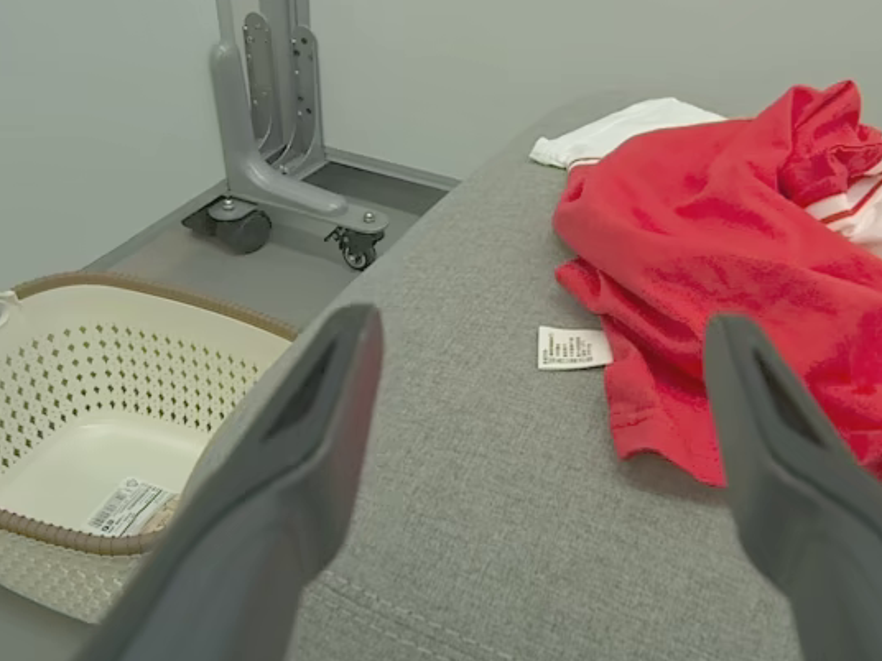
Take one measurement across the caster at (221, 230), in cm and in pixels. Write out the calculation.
Real size ≈ 10.0 cm
Edges: (189, 229), (270, 232)
Size in pixels = √((270 − 189)² + (232 − 229)²) = 81 px
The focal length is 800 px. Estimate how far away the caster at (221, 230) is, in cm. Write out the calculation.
Depth = focal length × real size ÷ size in pixels = 800 × 10.0 ÷ 81 = 98.8 cm
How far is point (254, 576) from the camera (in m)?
0.068
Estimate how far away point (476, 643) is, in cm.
25.0
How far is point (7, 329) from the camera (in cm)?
66.8
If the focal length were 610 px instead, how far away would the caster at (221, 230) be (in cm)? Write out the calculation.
Depth = focal length × real size ÷ size in pixels = 610 × 10.0 ÷ 81 = 75.3 cm
